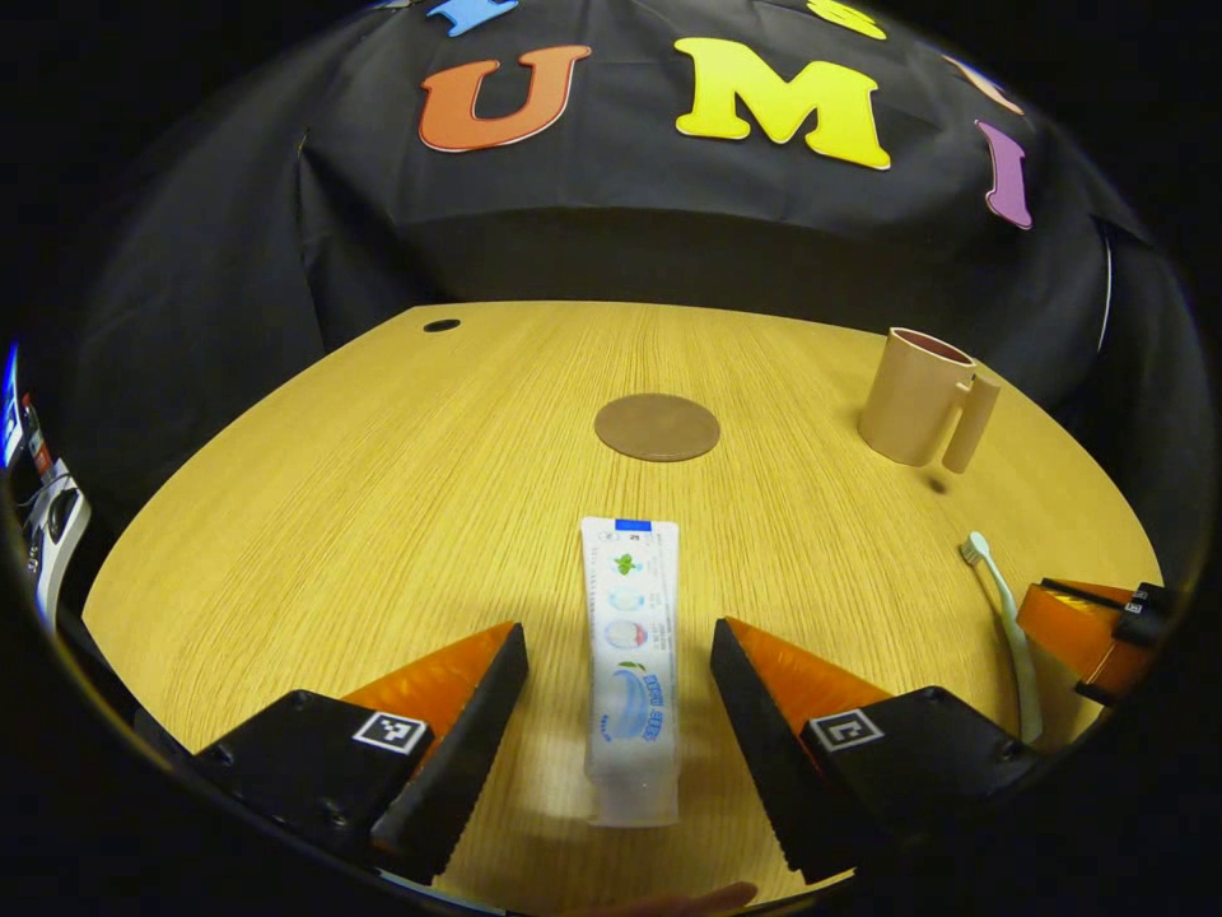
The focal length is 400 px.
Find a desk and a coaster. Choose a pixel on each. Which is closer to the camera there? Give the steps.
Desk: pixel (350, 510), depth: about 20.2 cm
Coaster: pixel (657, 428), depth: about 29.0 cm
Depths: 20.2 < 29.0
Closer to the camera: desk
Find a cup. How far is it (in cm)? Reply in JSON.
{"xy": [915, 398], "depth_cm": 23.0}
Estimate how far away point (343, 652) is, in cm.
12.9
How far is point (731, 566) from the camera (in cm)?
18.9
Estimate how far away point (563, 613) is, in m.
0.16
